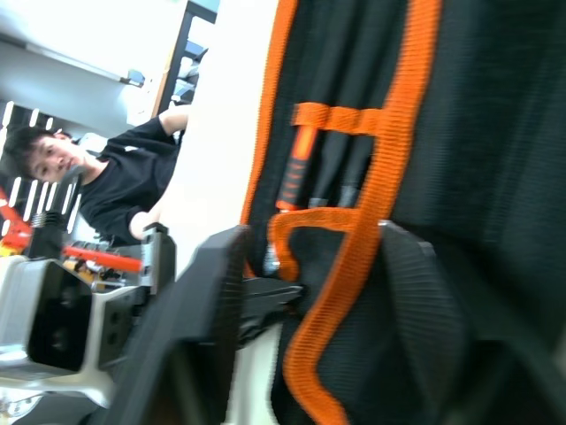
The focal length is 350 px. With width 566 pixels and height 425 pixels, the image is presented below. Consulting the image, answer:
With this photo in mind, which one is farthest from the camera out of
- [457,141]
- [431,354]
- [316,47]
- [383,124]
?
[316,47]

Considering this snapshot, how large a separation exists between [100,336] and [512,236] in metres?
0.171

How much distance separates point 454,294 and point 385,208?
47 millimetres

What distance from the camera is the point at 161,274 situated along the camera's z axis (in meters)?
0.194

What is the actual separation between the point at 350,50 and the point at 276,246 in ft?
0.283

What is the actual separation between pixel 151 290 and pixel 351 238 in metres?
0.124

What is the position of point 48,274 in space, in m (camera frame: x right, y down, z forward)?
(-0.097, 0.027, 0.144)

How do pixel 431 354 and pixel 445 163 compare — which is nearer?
pixel 431 354

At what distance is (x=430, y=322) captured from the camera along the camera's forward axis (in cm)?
6.7

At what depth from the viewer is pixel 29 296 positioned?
136 mm

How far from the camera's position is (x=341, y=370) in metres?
0.106

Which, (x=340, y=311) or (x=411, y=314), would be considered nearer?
(x=411, y=314)

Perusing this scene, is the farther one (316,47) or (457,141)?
(316,47)

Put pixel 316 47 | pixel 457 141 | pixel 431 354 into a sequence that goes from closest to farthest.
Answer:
pixel 431 354 < pixel 457 141 < pixel 316 47

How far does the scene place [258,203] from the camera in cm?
17.6

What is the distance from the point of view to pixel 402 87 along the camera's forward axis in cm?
10.4

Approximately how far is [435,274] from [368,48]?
9.2 cm

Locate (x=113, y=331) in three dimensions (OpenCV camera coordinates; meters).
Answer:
(-0.082, 0.060, 0.169)

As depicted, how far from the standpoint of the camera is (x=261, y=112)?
175 mm

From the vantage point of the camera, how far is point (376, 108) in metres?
0.120

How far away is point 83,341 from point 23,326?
0.104 ft

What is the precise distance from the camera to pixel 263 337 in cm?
17.5

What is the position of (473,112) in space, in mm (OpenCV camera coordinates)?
(47, -24, 85)
